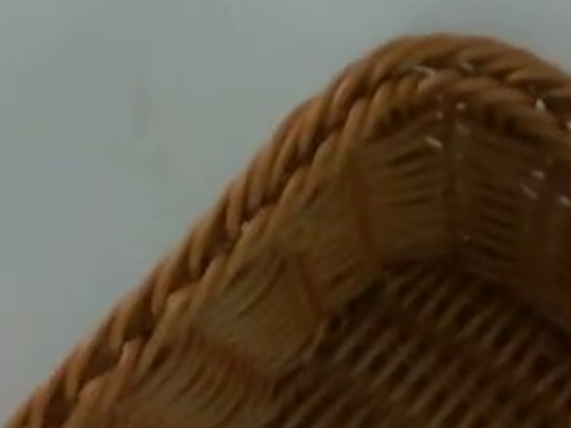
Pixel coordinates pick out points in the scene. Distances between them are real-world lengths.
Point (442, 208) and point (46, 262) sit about 4.1 in from each other.
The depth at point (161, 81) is 13.9 in.
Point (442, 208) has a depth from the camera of 12.2 in.
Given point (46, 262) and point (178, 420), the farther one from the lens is point (46, 262).
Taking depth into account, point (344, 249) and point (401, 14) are 3.3 in apart.
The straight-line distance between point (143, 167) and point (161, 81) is 1.0 in.
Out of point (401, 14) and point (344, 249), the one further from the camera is point (401, 14).
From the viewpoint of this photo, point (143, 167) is 13.6 in away.
